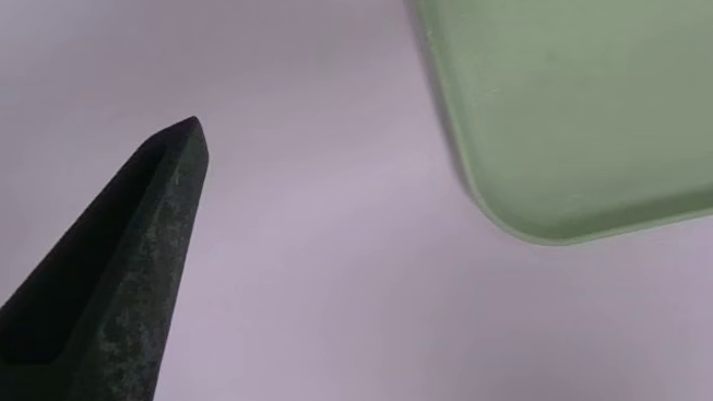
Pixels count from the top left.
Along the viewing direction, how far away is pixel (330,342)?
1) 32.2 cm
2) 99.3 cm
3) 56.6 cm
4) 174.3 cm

1

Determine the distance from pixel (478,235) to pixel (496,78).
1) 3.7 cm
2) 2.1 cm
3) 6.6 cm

3

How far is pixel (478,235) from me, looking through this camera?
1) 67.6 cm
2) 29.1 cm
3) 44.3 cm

2

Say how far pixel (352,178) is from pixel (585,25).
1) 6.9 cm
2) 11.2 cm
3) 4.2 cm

2

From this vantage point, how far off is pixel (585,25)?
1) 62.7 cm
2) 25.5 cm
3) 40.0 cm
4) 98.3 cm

2

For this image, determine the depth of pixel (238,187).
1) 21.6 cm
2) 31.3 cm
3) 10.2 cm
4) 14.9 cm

2

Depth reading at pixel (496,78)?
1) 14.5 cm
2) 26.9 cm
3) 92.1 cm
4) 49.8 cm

2

